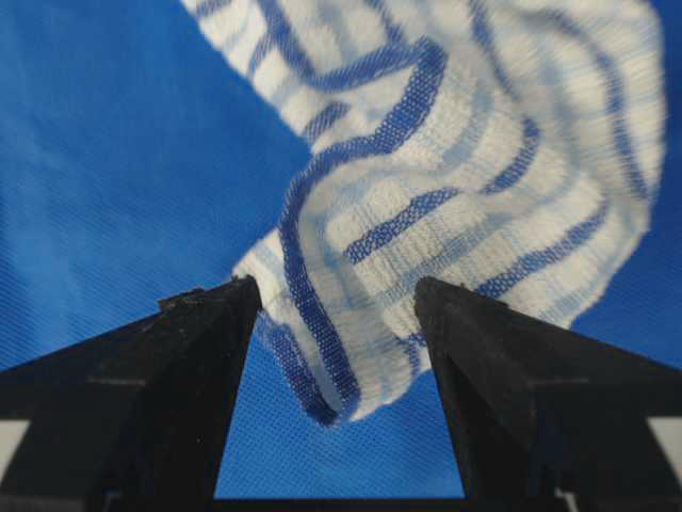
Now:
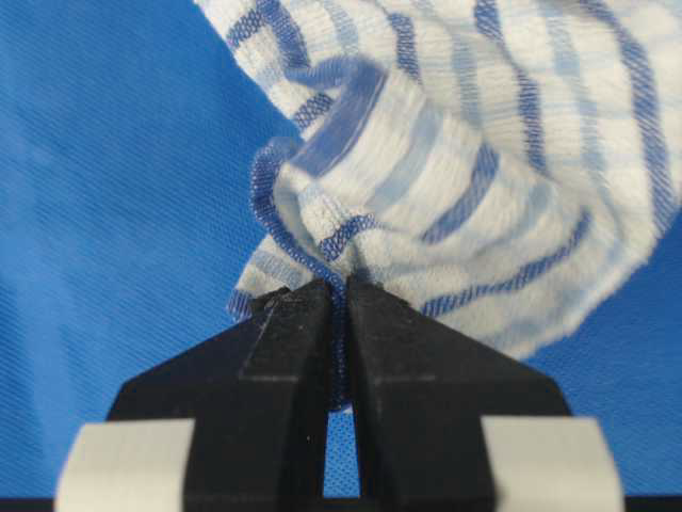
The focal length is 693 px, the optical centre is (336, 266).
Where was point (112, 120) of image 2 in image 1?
[119, 127]
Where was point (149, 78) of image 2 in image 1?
[153, 91]
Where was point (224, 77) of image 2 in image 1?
[220, 90]
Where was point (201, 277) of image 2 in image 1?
[199, 268]
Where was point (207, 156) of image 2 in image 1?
[205, 160]
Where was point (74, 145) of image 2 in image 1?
[84, 150]
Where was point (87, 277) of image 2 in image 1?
[95, 269]
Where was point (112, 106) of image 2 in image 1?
[119, 115]
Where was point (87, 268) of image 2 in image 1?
[95, 260]
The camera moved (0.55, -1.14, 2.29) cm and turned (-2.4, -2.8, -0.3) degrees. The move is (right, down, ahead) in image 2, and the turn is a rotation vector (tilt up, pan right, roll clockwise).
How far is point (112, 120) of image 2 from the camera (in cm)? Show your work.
In image 1: (119, 127)
Lens distortion: small
Without the rotation = (119, 127) rotated by (2.4, 2.8, 0.3) degrees = (155, 98)
Parallax in x = 155 − 112 = 43 px
Pixels from centre = 155 − 336 = -181 px
Depth = (focal length × move right − pixels from centre × move ahead) ÷ parallax = (693 × 0.55 − (-181) × 2.29) ÷ 43 = (381.15 − (-414.49)) ÷ 43 = 795.64 ÷ 43 = 18.5 cm
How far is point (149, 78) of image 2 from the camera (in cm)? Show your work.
In image 1: (153, 91)
Lens distortion: small
Without the rotation = (153, 91) rotated by (2.4, 2.8, 0.3) degrees = (188, 61)
Parallax in x = 188 − 149 = 39 px
Pixels from centre = 188 − 336 = -148 px
Depth = (focal length × move right − pixels from centre × move ahead) ÷ parallax = (693 × 0.55 − (-148) × 2.29) ÷ 39 = (381.15 − (-338.92)) ÷ 39 = 720.07 ÷ 39 = 18.5 cm
